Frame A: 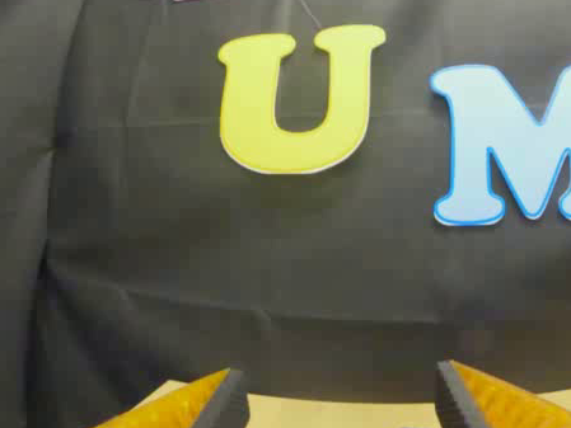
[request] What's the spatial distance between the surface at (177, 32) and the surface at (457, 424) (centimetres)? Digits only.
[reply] 110.2
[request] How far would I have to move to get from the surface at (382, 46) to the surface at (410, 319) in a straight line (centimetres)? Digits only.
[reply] 64.0
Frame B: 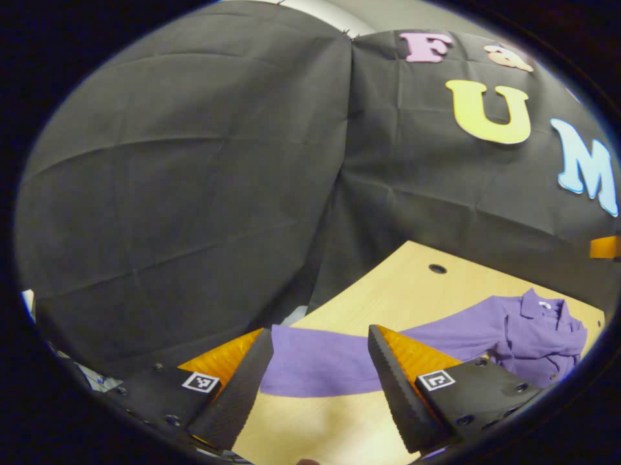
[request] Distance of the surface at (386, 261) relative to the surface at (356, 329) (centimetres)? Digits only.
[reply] 30.1
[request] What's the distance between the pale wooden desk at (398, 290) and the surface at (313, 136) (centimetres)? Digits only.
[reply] 80.9
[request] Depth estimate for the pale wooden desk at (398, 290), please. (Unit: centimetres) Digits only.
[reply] 41.9
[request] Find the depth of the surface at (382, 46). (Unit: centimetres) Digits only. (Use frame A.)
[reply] 78.1
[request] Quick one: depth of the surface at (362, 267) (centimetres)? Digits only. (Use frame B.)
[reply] 106.4
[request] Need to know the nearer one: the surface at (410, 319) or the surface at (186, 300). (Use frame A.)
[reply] surface at (410, 319)
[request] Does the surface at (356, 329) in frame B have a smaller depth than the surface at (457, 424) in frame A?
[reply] nope
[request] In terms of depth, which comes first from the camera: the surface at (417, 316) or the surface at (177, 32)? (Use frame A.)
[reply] surface at (417, 316)
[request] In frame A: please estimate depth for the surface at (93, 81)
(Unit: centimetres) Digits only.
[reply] 101.6
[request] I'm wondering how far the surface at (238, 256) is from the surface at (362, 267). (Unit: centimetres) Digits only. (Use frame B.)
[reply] 64.5
